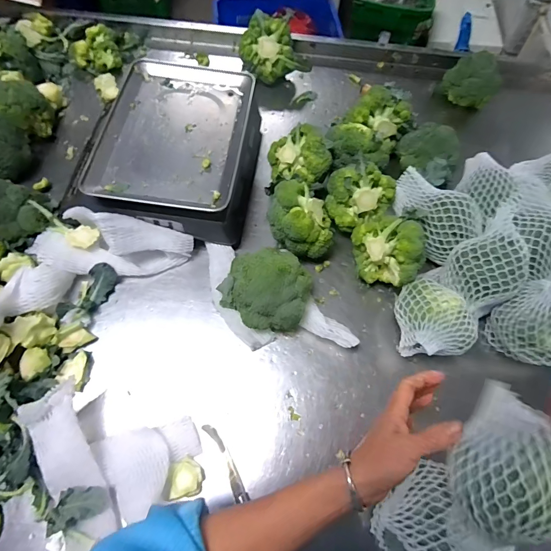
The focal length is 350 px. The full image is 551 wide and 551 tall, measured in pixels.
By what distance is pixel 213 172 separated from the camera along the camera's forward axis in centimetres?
61.0

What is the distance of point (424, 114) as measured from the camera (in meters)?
0.827

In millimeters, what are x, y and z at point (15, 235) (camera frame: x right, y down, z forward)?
(-454, -69, 634)

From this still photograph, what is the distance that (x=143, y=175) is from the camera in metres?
0.607

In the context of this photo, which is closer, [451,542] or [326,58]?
[451,542]

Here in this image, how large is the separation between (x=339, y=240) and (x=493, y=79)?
0.484m

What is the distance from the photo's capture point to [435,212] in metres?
0.587

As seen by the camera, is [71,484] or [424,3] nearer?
[71,484]

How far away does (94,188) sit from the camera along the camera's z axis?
0.572 m

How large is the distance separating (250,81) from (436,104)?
1.487 feet

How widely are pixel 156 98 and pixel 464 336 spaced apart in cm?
67.5

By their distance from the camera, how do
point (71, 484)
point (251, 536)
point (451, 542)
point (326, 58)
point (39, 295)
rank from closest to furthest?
point (251, 536), point (451, 542), point (71, 484), point (39, 295), point (326, 58)

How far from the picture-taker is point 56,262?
1.926 ft

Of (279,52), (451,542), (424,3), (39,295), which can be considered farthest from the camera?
(424,3)

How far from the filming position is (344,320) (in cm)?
60.6

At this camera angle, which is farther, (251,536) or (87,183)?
(87,183)

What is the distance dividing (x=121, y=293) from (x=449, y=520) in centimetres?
58.1

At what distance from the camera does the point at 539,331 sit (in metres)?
0.486

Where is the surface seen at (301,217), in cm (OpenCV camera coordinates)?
(4.2, -9.1, 56.2)

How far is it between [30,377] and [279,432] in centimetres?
38.4

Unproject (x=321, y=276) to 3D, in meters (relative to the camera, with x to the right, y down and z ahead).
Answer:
(0.085, 0.002, 0.641)

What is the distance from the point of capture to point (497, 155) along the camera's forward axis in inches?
30.81

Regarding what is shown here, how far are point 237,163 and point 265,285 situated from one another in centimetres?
23.0
